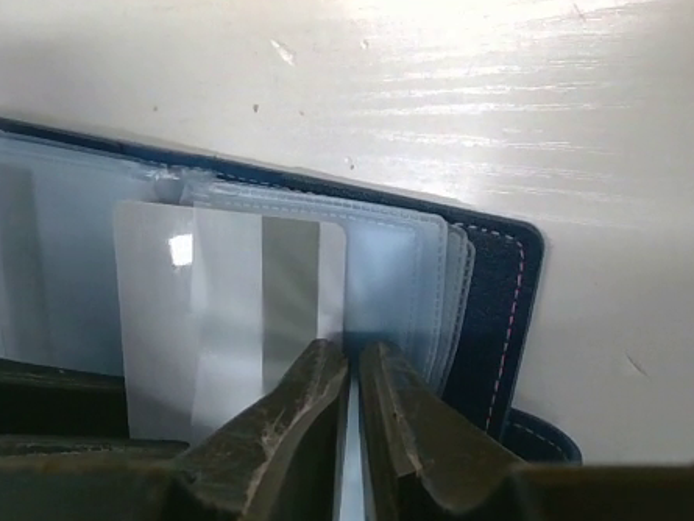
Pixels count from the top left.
Say the depth of the surface at (557, 294). Use metres. No need to be exact. -> 0.13 m
The surface at (573, 7) and the surface at (209, 431): which one is nearer to the camera? -> the surface at (573, 7)
From this vantage point, how far off is the surface at (534, 434)? Use metres. No need to be exact. -> 0.14 m
For this image, determine the depth of the surface at (214, 270). Use metres. No need to be exact. -> 0.16 m
What is the distance between the surface at (557, 294) and the surface at (214, 270), measured point to point? Use metres. No need to be exact. -> 0.08 m
What's the depth of the surface at (253, 124) in this frame? Use metres. No need to be exact. -> 0.15 m
Along the viewing direction, how far away is the surface at (429, 242)? Use metres. No need to be exact. -> 0.14 m
How far is it from the surface at (253, 124) over to the surface at (534, 434)? Use metres. No need to be exact. -> 0.09 m
